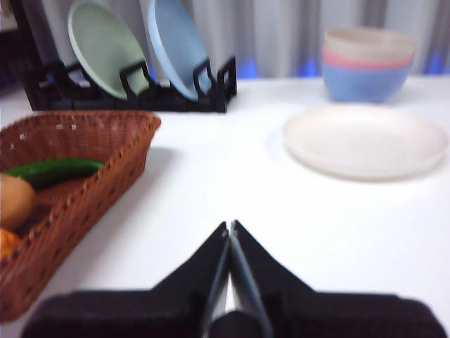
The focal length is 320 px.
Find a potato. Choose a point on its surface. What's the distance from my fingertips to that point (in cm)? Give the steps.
Where the fingertips would meet: pixel (233, 244), depth: about 12.3 cm
Potato: pixel (17, 193), depth: about 27.9 cm
Ahead = object depth - fingertip depth = 27.9 - 12.3 = 15.6 cm
Right of the fingertips: about -18.7 cm
Down from the fingertips: about -0.7 cm
Total distance = sqrt(ahead^2 + right^2 + down^2) = sqrt(15.6^2 + (-18.7)^2 + (-0.7)^2) = 24.4 cm
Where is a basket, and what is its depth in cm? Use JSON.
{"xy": [111, 136], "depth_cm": 42.4}
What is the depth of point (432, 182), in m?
0.355
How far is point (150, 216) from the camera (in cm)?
33.5
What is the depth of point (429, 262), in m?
0.259
